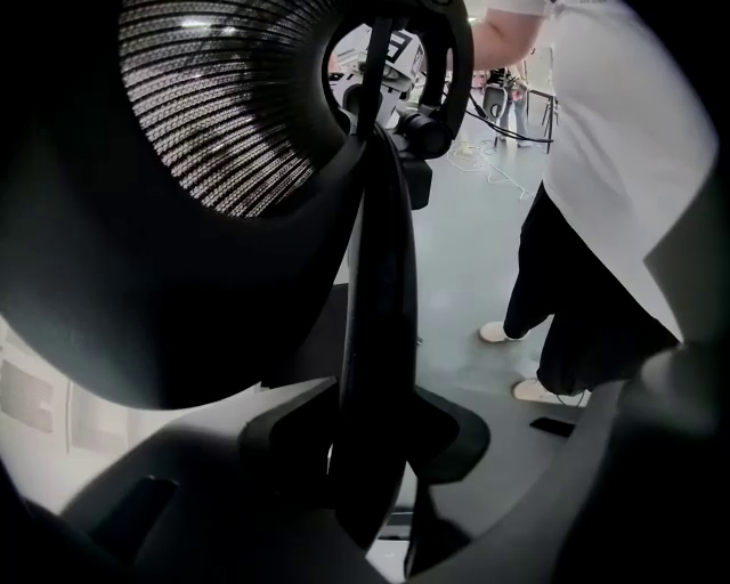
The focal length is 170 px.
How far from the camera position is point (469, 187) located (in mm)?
1287

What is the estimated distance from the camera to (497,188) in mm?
1161

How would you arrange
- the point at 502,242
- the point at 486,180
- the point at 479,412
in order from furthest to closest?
the point at 486,180 → the point at 502,242 → the point at 479,412

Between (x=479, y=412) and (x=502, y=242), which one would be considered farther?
(x=502, y=242)

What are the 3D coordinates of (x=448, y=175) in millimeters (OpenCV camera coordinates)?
(868, -1201, 1449)

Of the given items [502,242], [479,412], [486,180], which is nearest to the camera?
[479,412]

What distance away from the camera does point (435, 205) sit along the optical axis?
1.343m

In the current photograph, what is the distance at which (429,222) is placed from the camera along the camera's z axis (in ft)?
4.218

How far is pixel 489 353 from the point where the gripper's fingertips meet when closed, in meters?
0.977

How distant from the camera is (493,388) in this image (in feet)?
2.266

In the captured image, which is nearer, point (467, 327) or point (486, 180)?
point (467, 327)

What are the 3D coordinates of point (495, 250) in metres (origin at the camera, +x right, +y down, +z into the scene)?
(0.892, -0.287, 0.981)

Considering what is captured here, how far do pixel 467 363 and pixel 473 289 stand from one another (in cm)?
44.2

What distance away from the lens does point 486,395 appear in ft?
2.264

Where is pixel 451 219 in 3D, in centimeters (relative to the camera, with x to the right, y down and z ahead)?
(69.3, -58.1, 121.9)

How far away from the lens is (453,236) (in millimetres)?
1151

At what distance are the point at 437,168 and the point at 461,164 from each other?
26.6 cm

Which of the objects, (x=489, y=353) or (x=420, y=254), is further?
(x=420, y=254)

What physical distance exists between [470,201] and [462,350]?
1.215m

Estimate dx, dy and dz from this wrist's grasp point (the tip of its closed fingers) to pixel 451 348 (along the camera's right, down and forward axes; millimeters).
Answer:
(473, 254, 753)

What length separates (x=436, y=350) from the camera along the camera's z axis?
887 millimetres

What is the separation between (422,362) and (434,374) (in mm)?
92

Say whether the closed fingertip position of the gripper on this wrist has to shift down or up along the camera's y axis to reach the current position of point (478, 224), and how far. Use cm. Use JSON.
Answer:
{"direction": "up", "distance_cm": 57.2}

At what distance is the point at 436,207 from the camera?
1.331m

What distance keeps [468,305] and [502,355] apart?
1.117ft

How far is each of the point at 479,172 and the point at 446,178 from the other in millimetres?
350
